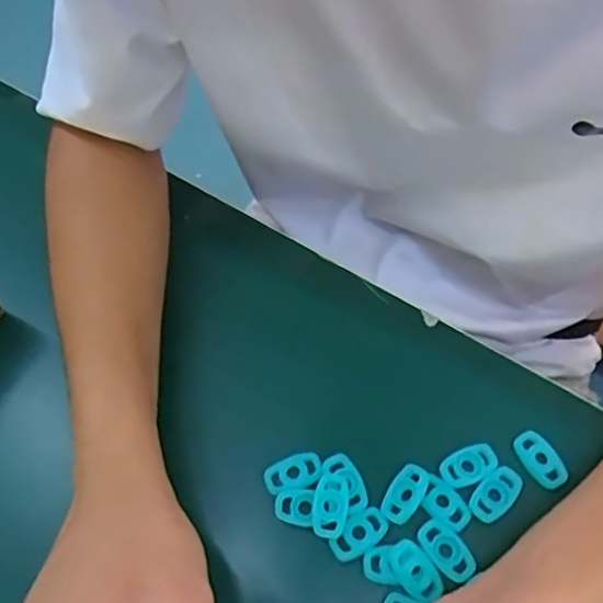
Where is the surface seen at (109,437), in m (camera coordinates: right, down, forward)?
(-0.088, 0.062, 0.282)

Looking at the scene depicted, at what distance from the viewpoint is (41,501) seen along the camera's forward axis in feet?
1.447

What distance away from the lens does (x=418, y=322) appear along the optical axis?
18.83 inches

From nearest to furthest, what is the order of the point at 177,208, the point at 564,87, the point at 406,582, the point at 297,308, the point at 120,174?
the point at 564,87
the point at 406,582
the point at 120,174
the point at 177,208
the point at 297,308

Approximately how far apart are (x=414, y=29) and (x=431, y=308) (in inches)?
8.65

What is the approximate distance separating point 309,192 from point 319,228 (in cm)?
4.5

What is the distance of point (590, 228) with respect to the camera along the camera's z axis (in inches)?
12.89

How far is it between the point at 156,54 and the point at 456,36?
6.41 inches

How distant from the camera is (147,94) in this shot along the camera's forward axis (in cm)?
34.9

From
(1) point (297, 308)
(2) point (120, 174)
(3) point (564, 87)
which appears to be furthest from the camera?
(1) point (297, 308)

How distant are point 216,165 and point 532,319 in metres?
0.318

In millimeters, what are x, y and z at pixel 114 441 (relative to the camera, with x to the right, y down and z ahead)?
(-85, 64, 281)

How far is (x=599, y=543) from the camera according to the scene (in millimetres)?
266

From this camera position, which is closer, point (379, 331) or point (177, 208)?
point (177, 208)

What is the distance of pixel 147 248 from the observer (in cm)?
36.8

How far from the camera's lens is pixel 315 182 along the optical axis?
446 mm

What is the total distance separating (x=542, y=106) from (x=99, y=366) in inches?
9.39

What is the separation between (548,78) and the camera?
25.7 centimetres

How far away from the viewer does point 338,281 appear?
473mm

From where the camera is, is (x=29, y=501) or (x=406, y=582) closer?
(x=406, y=582)

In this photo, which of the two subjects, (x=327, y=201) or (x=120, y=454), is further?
(x=327, y=201)

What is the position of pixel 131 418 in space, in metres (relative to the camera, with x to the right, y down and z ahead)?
(-0.080, 0.055, 0.291)

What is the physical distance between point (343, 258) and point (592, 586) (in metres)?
0.273
